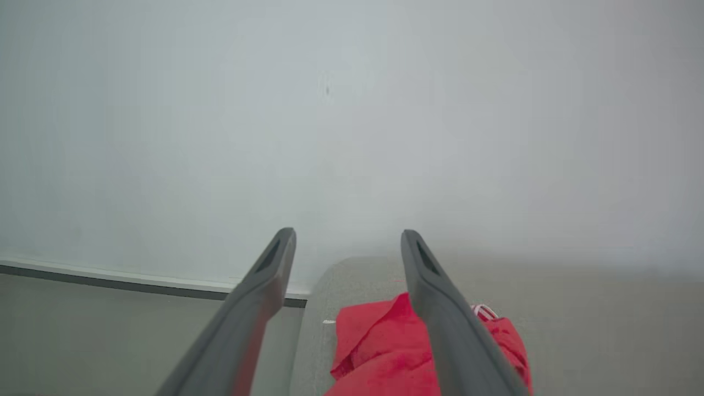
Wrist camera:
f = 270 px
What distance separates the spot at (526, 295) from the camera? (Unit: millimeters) About 435 millimetres.
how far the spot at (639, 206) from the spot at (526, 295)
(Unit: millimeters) About 325 millimetres.
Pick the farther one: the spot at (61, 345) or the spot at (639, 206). The spot at (61, 345).
